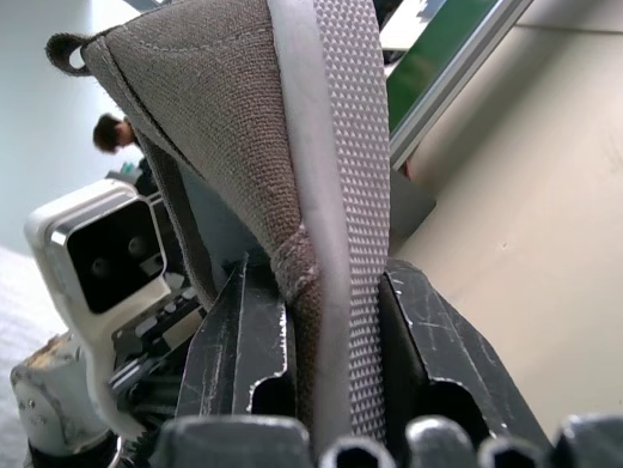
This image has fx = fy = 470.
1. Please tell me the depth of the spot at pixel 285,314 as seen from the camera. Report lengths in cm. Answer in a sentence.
The distance between the lens and the spot at pixel 285,314 is 7 cm.
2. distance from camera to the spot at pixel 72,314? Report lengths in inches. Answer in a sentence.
In this image, the depth of the spot at pixel 72,314 is roughly 6 in.
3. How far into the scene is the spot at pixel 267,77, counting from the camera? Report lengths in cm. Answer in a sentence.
The estimated depth of the spot at pixel 267,77 from the camera is 8 cm.
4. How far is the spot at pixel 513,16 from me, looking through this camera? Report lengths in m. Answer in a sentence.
The z-distance from the camera to the spot at pixel 513,16 is 0.35 m.
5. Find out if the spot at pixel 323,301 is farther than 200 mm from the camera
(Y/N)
N.
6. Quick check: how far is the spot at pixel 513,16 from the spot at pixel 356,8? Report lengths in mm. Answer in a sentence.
In the real scene, the spot at pixel 513,16 and the spot at pixel 356,8 are separated by 329 mm, point to point.
